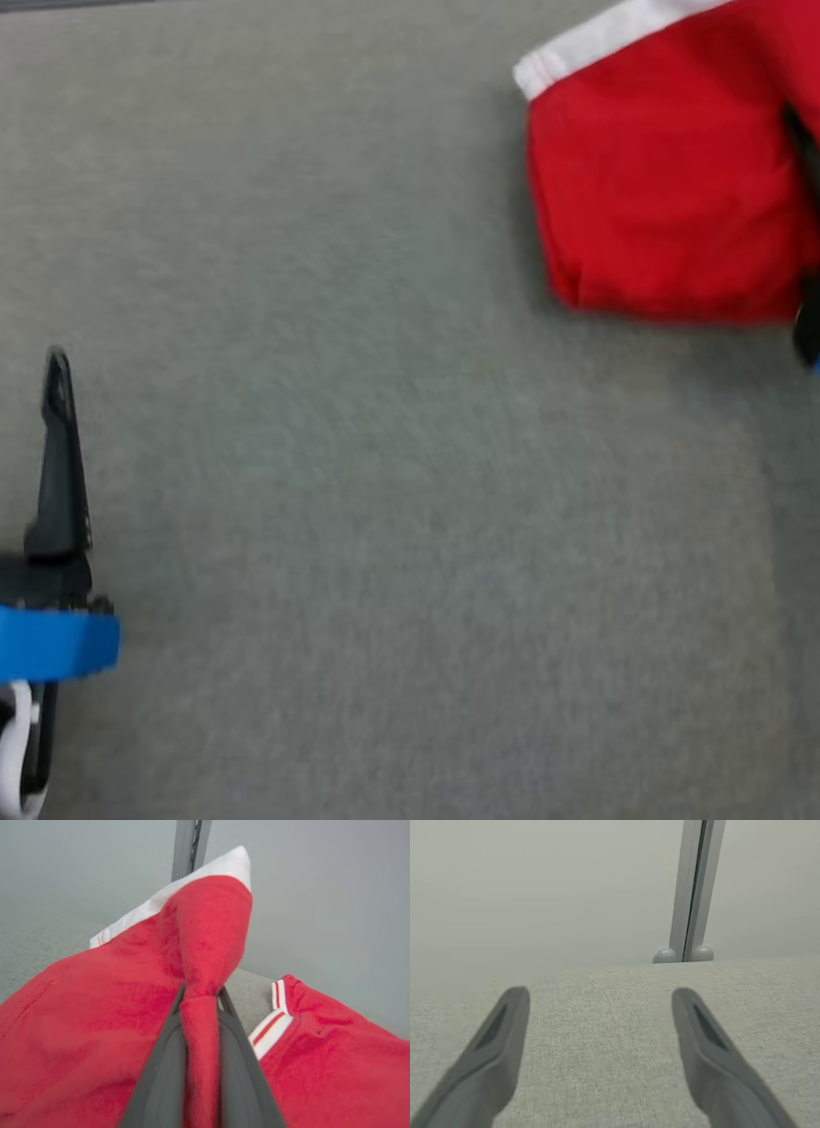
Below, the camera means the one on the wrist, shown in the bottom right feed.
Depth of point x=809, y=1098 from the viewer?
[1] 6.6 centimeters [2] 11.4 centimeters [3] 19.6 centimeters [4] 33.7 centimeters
[3]
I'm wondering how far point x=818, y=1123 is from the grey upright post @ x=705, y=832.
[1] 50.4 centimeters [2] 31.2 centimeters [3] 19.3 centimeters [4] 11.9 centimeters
[1]
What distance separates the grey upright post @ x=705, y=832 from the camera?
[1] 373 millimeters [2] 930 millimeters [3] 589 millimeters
[3]
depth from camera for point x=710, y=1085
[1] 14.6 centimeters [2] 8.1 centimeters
[2]
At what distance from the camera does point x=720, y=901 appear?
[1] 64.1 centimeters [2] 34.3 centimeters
[1]
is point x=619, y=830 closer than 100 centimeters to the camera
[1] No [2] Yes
[2]
